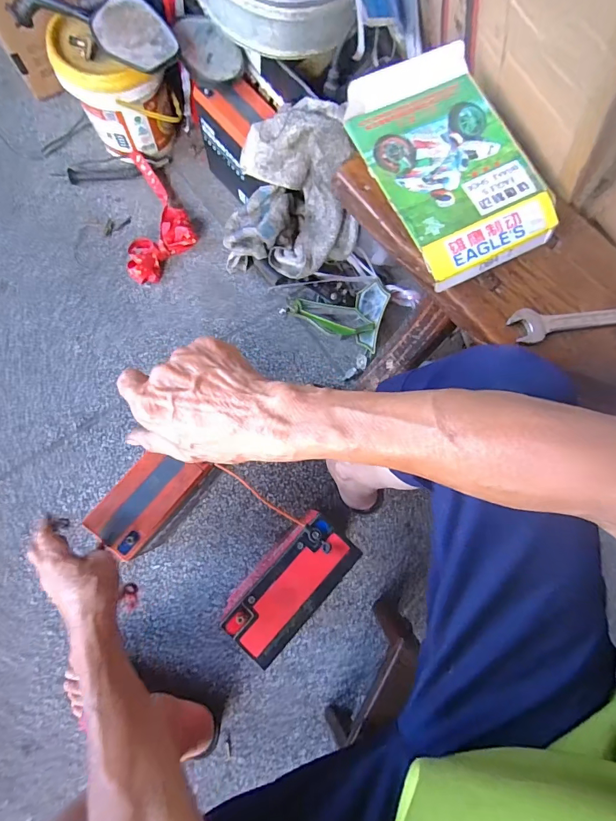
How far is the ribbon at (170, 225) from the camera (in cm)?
75.5
